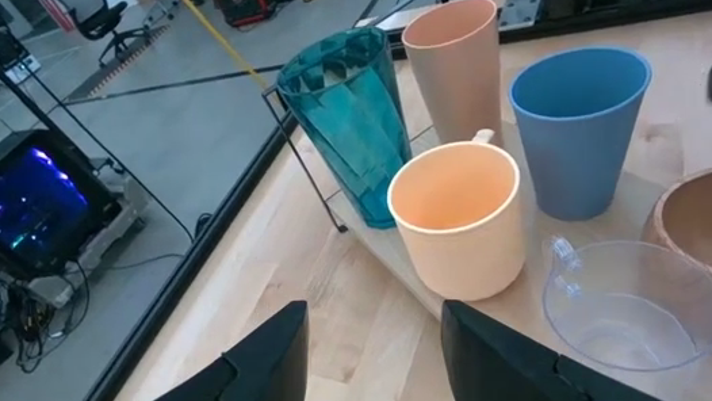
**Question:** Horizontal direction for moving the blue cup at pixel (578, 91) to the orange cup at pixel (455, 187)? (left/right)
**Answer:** left

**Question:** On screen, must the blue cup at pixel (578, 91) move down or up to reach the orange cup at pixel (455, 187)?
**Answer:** down

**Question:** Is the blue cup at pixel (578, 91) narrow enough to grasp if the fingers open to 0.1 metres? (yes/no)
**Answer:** yes

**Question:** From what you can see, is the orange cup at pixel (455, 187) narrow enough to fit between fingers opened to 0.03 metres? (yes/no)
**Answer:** no

